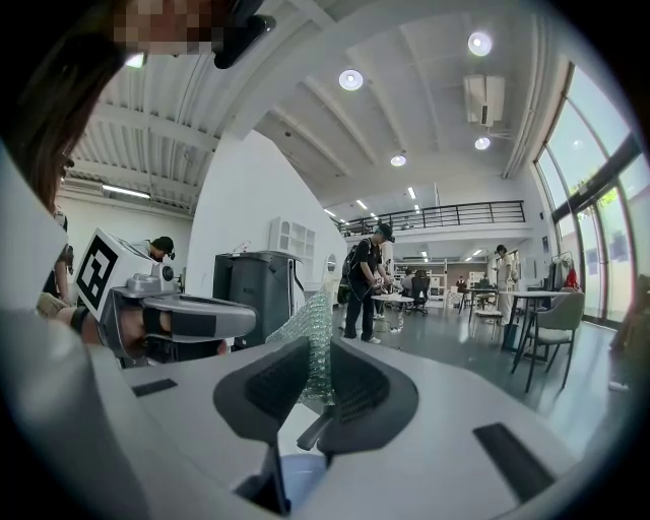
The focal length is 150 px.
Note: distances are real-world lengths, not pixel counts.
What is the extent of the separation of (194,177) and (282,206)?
6.043ft

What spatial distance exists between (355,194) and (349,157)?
1597mm

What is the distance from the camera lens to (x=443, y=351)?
143.0 centimetres

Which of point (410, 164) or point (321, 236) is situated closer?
point (321, 236)

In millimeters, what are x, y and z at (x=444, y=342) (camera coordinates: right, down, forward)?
(1758, 1158, 1682)

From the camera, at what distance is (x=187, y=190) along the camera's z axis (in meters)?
2.345

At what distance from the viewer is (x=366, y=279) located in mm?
1778

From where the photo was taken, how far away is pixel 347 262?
1942 millimetres

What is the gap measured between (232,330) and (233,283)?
1399 millimetres

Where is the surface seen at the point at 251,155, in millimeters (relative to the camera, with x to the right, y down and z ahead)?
(-1222, -1853, 2207)

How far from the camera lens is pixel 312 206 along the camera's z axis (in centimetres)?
359.1

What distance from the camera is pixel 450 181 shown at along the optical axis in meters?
4.304

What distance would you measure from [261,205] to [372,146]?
5.200 metres

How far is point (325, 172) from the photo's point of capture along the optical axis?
249.24 inches

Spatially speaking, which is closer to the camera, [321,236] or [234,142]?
[234,142]

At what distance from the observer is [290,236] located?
2.773 metres

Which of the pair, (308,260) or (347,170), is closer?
(308,260)

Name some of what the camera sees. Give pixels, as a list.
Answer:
- pale blue round plate [295, 476]
- scrubber [320, 343]
